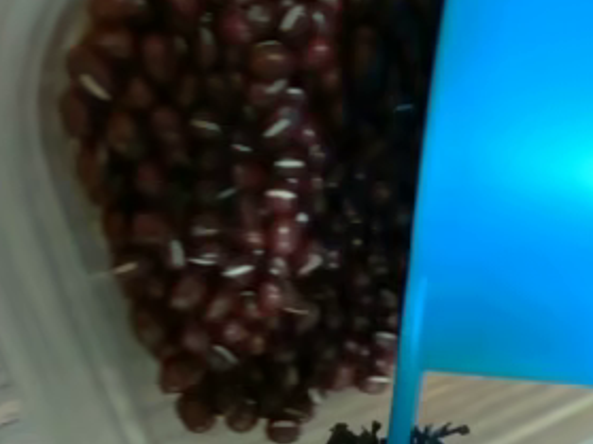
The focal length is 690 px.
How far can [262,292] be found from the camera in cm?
12.9

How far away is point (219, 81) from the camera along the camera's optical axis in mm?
124

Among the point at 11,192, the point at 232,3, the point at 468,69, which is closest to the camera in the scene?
the point at 468,69

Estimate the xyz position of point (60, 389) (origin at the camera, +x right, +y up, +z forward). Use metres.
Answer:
(-0.053, -0.038, 0.167)

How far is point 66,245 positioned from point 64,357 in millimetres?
27

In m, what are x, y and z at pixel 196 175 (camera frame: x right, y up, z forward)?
(-0.017, 0.008, 0.126)

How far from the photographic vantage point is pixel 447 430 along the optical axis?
19.8cm

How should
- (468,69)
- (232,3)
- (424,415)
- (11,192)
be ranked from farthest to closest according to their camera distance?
(424,415) > (11,192) > (232,3) > (468,69)

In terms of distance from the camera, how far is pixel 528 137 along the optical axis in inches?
3.64

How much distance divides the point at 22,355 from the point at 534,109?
0.125m

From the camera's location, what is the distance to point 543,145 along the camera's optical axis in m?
0.092

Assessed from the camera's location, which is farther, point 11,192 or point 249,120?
point 11,192

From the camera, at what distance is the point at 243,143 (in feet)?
0.408

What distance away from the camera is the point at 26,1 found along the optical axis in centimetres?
14.5

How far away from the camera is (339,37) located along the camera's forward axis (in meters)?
0.123

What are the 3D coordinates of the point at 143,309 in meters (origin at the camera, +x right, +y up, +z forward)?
(-0.027, -0.016, 0.132)

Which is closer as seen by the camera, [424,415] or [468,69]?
[468,69]

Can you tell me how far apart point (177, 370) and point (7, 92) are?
66 mm

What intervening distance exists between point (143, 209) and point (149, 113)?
1.7 centimetres

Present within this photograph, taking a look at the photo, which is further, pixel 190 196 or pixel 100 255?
pixel 100 255

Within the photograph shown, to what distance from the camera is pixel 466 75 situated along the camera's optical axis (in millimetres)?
94
